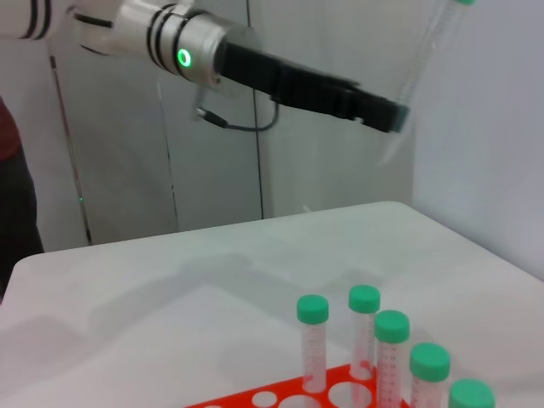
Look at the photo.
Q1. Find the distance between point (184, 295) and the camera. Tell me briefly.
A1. Looking through the camera, point (184, 295) is about 61.0 cm away.

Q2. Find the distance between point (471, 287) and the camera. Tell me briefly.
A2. Looking through the camera, point (471, 287) is about 59.7 cm away.

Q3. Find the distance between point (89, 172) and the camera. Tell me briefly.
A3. Looking through the camera, point (89, 172) is about 206.2 cm away.

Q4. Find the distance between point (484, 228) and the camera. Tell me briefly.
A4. Looking through the camera, point (484, 228) is about 71.2 cm away.

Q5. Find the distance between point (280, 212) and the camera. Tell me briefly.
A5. Looking through the camera, point (280, 212) is about 207.5 cm away.

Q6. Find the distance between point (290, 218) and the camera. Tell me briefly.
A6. Looking through the camera, point (290, 218) is about 83.3 cm away.

